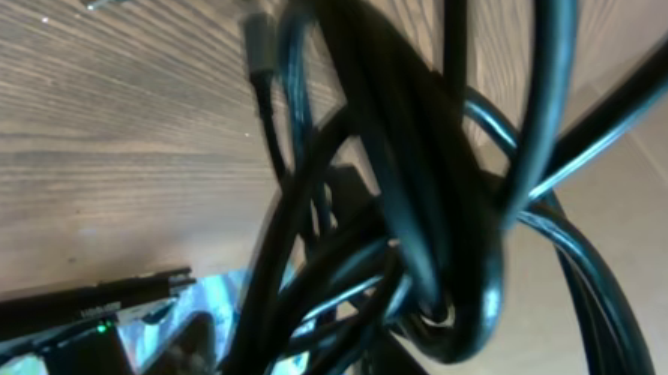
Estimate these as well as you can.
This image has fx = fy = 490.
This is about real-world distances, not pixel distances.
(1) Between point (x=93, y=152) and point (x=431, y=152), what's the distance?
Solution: 18.3 cm
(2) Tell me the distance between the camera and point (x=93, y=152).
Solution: 21.2 cm
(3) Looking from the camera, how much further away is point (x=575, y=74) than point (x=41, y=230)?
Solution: 38.3 cm
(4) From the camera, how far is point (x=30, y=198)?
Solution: 22.1 cm
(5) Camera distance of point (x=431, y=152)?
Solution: 7.9 cm
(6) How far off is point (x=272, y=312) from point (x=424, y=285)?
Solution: 2.8 cm
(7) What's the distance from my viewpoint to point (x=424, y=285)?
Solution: 8.4 cm
